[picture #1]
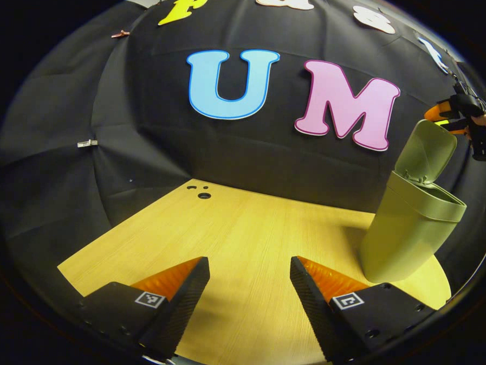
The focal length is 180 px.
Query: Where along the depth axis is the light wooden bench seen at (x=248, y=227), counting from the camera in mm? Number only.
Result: 515
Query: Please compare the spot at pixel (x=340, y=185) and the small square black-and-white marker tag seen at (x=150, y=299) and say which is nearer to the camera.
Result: small square black-and-white marker tag seen at (x=150, y=299)
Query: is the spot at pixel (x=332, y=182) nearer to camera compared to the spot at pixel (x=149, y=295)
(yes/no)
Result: no
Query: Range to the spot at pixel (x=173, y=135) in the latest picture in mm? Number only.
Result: 663
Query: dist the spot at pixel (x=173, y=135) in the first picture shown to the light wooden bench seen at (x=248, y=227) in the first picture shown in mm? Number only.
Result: 507
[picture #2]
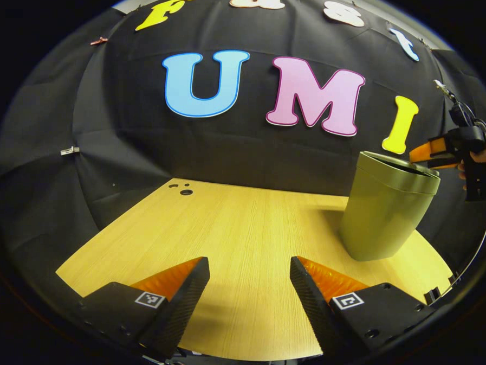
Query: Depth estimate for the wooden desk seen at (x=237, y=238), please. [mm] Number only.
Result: 447
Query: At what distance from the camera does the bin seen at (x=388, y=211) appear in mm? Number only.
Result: 276
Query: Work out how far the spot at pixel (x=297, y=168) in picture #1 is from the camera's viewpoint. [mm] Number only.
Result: 616
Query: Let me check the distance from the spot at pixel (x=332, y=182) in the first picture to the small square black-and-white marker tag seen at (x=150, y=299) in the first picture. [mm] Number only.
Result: 679
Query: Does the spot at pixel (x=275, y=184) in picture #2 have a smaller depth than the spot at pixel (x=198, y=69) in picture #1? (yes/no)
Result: no
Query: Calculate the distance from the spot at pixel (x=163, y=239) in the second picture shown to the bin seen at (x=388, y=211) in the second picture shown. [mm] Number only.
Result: 553
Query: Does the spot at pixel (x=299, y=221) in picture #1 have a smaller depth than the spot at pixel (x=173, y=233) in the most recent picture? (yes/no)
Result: no
